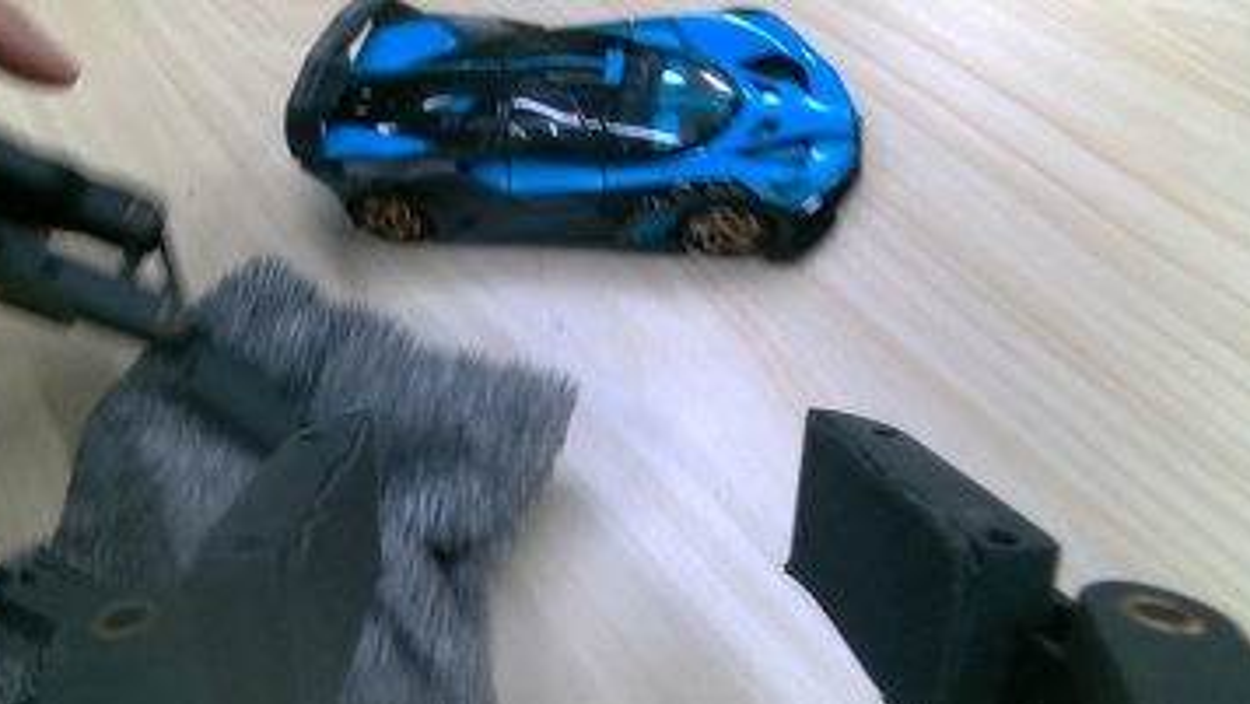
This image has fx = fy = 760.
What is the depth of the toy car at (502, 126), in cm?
20.0
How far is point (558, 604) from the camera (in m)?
0.17
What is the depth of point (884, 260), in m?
0.19
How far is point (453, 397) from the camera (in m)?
0.17
